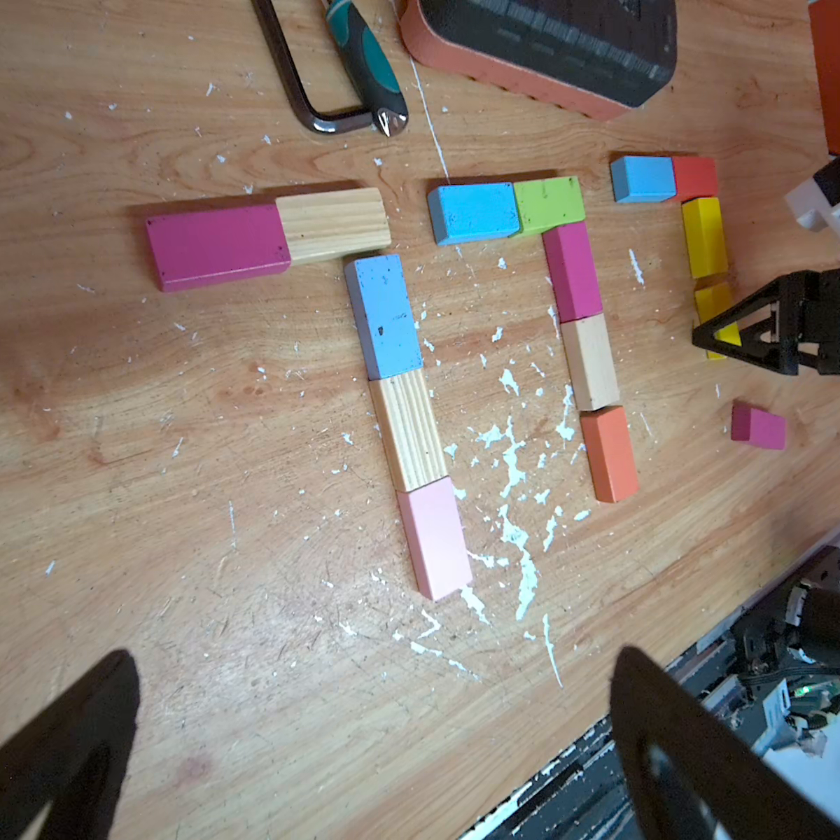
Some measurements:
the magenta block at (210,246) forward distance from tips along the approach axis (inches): 6.3
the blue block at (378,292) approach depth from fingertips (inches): 7.4
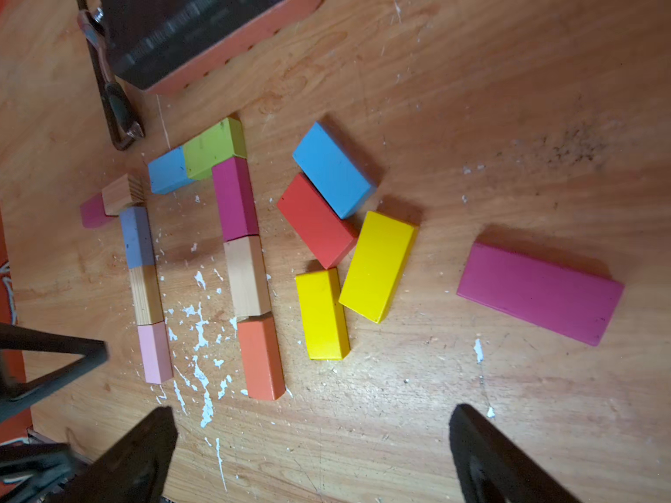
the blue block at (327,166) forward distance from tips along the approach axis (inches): 5.4
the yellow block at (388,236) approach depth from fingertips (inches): 4.0
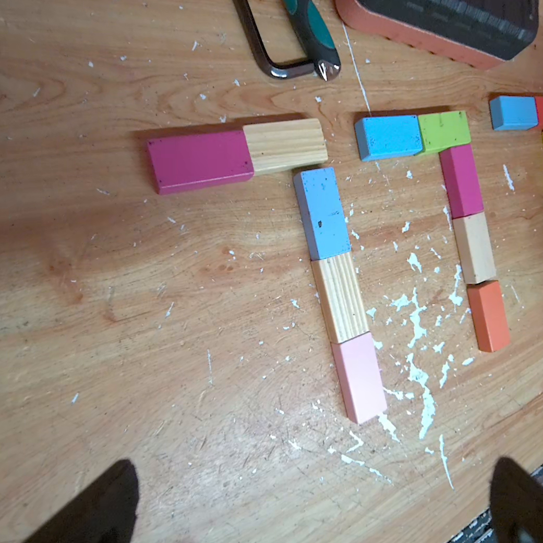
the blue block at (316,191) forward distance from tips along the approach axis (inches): 7.5
